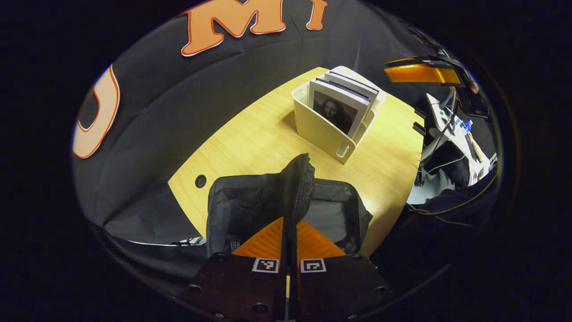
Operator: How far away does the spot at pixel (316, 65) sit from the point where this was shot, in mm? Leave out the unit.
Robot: 709
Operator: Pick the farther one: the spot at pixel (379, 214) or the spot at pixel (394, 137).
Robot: spot at pixel (394, 137)
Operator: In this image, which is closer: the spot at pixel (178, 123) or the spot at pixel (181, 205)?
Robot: spot at pixel (178, 123)
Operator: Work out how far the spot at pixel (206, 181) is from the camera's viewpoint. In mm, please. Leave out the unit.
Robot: 490
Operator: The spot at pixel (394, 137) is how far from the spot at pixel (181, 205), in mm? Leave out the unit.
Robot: 1003
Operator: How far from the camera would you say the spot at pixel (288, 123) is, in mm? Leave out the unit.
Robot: 568
